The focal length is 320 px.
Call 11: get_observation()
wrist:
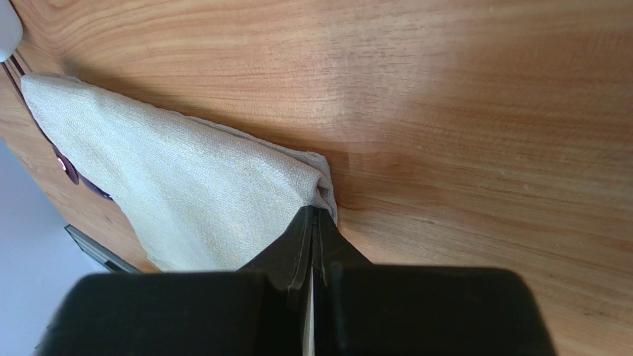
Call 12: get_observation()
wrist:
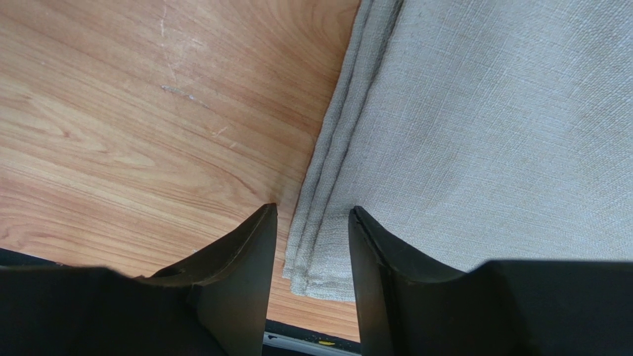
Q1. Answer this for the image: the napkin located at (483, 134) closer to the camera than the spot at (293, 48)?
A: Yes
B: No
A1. B

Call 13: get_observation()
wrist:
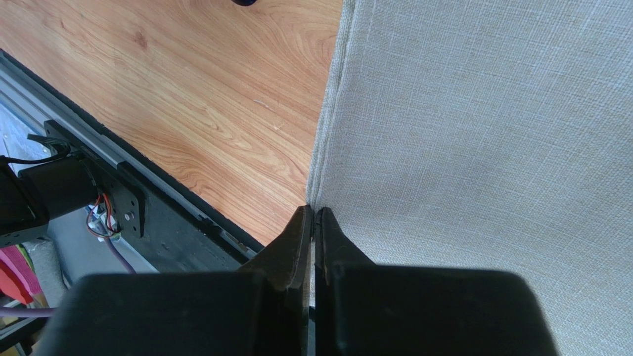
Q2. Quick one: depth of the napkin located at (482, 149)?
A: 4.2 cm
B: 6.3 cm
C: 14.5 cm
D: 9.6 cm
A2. C

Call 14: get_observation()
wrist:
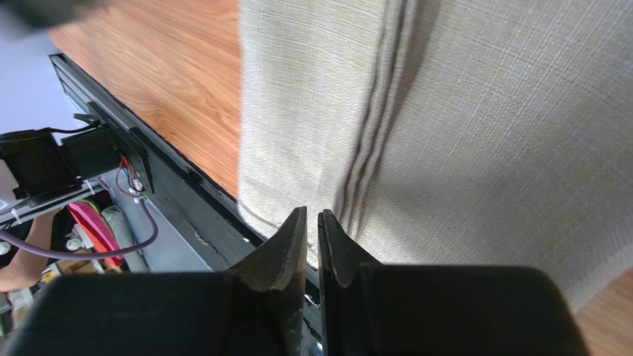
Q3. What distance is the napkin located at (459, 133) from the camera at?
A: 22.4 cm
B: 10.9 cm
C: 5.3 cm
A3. B

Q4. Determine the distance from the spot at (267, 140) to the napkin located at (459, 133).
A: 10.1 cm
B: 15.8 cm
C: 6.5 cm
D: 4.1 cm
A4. A

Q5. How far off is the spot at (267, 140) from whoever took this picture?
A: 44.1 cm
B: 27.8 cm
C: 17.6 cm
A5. C

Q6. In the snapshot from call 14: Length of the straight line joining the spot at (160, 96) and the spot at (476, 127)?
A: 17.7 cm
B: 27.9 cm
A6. B

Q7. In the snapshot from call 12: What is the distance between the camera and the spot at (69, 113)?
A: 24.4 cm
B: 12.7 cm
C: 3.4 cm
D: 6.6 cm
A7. B

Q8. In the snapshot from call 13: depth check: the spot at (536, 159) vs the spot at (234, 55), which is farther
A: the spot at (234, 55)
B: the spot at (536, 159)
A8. A

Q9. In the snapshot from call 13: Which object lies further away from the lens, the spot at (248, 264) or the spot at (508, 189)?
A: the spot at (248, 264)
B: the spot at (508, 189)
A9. B

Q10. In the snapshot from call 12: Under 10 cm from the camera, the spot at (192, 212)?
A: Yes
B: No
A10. B

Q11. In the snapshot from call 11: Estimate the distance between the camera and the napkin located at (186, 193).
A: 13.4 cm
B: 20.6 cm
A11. B

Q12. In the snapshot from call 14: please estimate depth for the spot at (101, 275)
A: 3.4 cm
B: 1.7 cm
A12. A

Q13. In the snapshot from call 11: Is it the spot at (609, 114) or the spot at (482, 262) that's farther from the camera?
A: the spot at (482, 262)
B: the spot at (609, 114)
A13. A

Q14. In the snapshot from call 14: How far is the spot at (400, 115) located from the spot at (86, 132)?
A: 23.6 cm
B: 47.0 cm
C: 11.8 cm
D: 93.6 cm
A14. B

